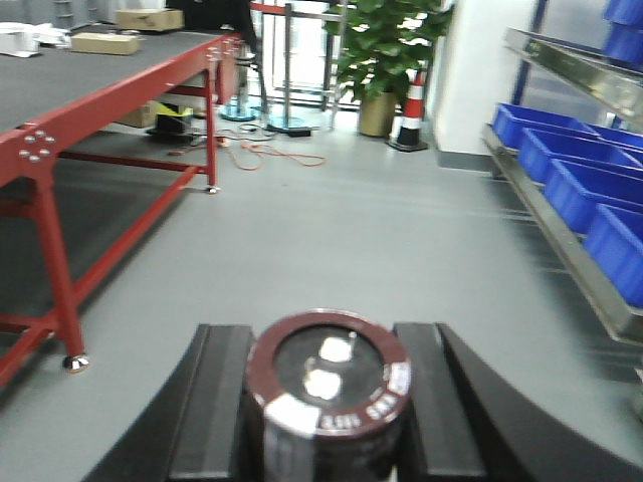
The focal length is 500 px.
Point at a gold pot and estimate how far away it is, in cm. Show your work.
Position in the image: (376, 110)
Edge pixels: (374, 135), (379, 95)
Span in the image = √((379 − 374)² + (135 − 95)²) = 40 px
Physical span ≈ 27.5 cm
Distance = focal length × physical span / span in the image = 500 × 27.5 / 40 = 343.8 cm
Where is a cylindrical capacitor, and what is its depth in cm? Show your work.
Position in the image: (329, 374)
Edge pixels: (249, 395), (409, 395)
Span in the image = 409 − 249 = 160 px
Physical span ≈ 2.9 cm
Distance = focal length × physical span / span in the image = 500 × 2.9 / 160 = 9.1 cm
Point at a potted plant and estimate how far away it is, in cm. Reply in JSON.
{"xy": [392, 35], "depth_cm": 322.3}
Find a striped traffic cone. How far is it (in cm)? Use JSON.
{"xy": [407, 143], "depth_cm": 335.4}
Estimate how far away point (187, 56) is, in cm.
207.5
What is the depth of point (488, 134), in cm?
276.0
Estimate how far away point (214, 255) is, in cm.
210.0
